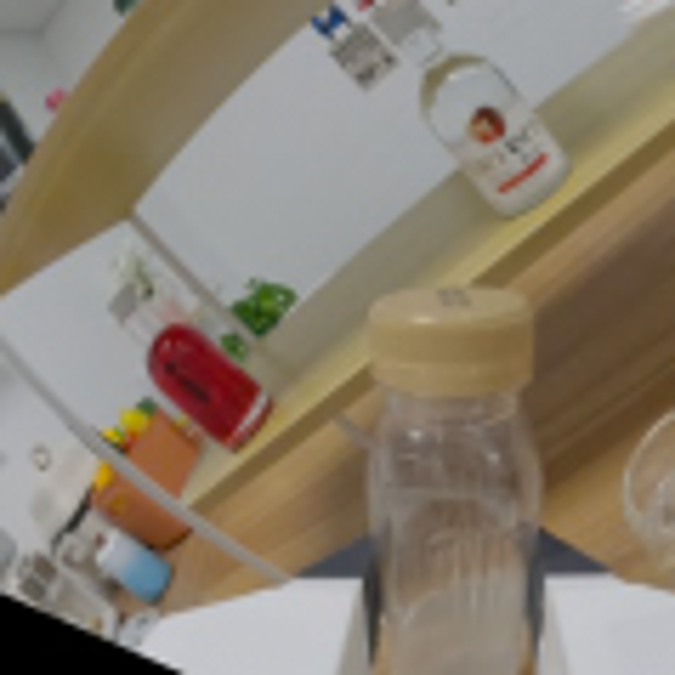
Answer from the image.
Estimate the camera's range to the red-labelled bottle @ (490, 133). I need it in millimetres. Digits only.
170

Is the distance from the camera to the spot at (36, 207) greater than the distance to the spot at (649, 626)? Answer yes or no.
yes

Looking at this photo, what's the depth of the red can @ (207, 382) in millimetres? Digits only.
240

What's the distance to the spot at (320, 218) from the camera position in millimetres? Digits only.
2039

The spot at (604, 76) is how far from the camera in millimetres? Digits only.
250

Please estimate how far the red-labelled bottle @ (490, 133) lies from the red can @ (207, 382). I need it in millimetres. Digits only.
172

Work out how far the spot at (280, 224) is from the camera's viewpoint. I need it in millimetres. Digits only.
2066

